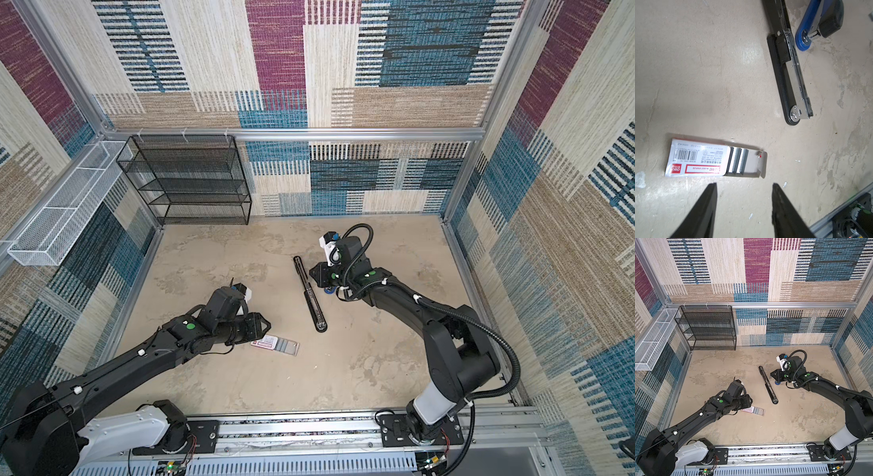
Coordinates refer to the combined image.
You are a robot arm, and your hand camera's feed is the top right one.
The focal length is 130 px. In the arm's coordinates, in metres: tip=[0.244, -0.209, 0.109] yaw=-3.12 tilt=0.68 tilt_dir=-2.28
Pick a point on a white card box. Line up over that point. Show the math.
White card box: pixel (698, 160)
Going straight down, the gripper lands at: (709, 159)
Gap right in the image ≈ -0.013 m
Gap up in the image ≈ 0.001 m
Image right, in the arm's axes = (cos(yaw), sin(yaw)) = (cos(-3.12), sin(-3.12)) = (-1.000, -0.022)
Image up, in the arm's axes = (-sin(yaw), cos(yaw)) = (0.022, -1.000)
Move = gap right × image right + gap up × image up = -0.013 × (-1.000, -0.022) + 0.001 × (0.022, -1.000) = (0.013, -0.001) m
Target = tip + move = (0.244, -0.209) + (0.013, -0.001) = (0.257, -0.210) m
Distance to move = √(0.013² + (-0.001)²) = 0.013 m
Already lined up (within 0.02 m)? 0.013 < 0.02, so yes
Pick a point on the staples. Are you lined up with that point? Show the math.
Staples: pixel (738, 163)
Going straight down, the gripper lands at: (709, 159)
Gap right in the image ≈ 0.043 m
Gap up in the image ≈ -0.012 m
Image right, in the arm's axes = (cos(yaw), sin(yaw)) = (cos(-3.12), sin(-3.12)) = (-1.000, -0.022)
Image up, in the arm's axes = (-sin(yaw), cos(yaw)) = (0.022, -1.000)
Move = gap right × image right + gap up × image up = 0.043 × (-1.000, -0.022) + (-0.012) × (0.022, -1.000) = (-0.043, 0.011) m
Target = tip + move = (0.244, -0.209) + (-0.043, 0.011) = (0.201, -0.198) m
Distance to move = √((-0.043)² + 0.011²) = 0.044 m
Lined up (within 0.02 m)? 0.044 ≥ 0.02, so no
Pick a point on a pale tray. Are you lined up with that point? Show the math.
Pale tray: pixel (756, 165)
Going straight down, the gripper lands at: (709, 159)
Gap right in the image ≈ 0.075 m
Gap up in the image ≈ -0.021 m
Image right, in the arm's axes = (cos(yaw), sin(yaw)) = (cos(-3.12), sin(-3.12)) = (-1.000, -0.022)
Image up, in the arm's axes = (-sin(yaw), cos(yaw)) = (0.022, -1.000)
Move = gap right × image right + gap up × image up = 0.075 × (-1.000, -0.022) + (-0.021) × (0.022, -1.000) = (-0.075, 0.019) m
Target = tip + move = (0.244, -0.209) + (-0.075, 0.019) = (0.169, -0.190) m
Distance to move = √((-0.075)² + 0.019²) = 0.077 m
Lined up (within 0.02 m)? 0.077 ≥ 0.02, so no
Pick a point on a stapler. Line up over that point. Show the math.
Stapler: pixel (791, 78)
Going straight down, the gripper lands at: (709, 159)
Gap right in the image ≈ 0.132 m
Gap up in the image ≈ 0.110 m
Image right, in the arm's axes = (cos(yaw), sin(yaw)) = (cos(-3.12), sin(-3.12)) = (-1.000, -0.022)
Image up, in the arm's axes = (-sin(yaw), cos(yaw)) = (0.022, -1.000)
Move = gap right × image right + gap up × image up = 0.132 × (-1.000, -0.022) + 0.110 × (0.022, -1.000) = (-0.130, -0.113) m
Target = tip + move = (0.244, -0.209) + (-0.130, -0.113) = (0.114, -0.322) m
Distance to move = √((-0.130)² + (-0.113)²) = 0.172 m
Already lined up (within 0.02 m)? 0.172 ≥ 0.02, so no
